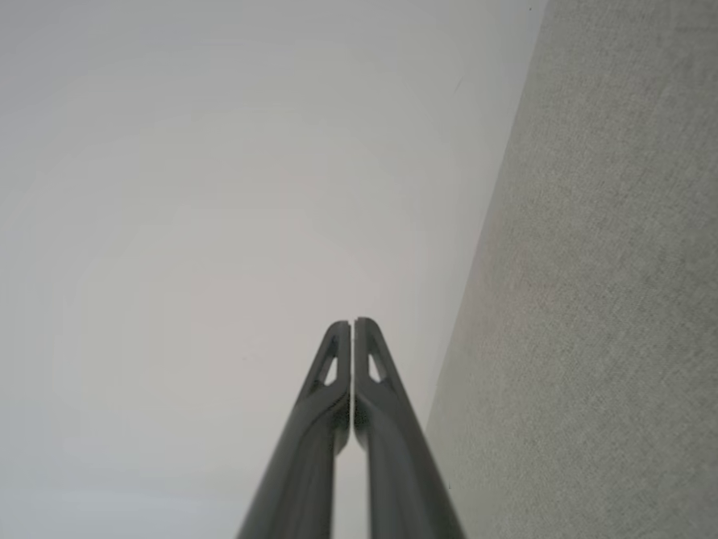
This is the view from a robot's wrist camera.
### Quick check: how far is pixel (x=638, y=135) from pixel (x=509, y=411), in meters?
My estimate is 0.225 m.

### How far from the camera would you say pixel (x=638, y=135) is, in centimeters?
Looks like 18.9 cm.

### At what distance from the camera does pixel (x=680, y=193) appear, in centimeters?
Maybe 16.5 cm.

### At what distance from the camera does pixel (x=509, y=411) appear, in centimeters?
It's about 32.6 cm away.

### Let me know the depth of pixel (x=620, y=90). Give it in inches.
Somewhere near 8.0 in.

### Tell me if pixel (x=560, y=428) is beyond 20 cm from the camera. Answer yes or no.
yes

